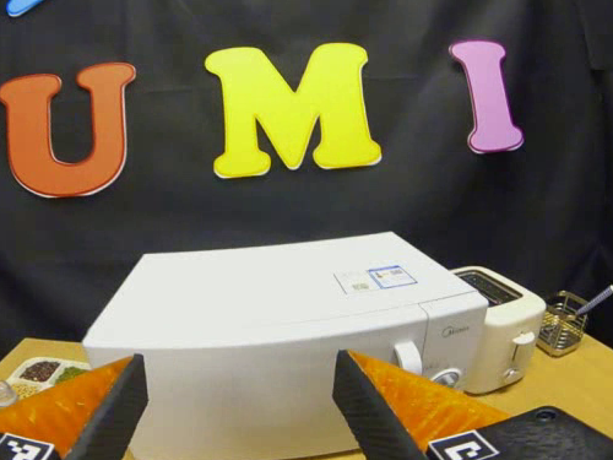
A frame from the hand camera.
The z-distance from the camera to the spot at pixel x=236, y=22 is 25.3 inches.
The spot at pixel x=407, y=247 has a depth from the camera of 19.9 inches.
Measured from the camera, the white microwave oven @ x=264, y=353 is 12.3 inches away.
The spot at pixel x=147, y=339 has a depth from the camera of 11.7 inches.
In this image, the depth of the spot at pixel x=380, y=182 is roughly 30.6 inches.
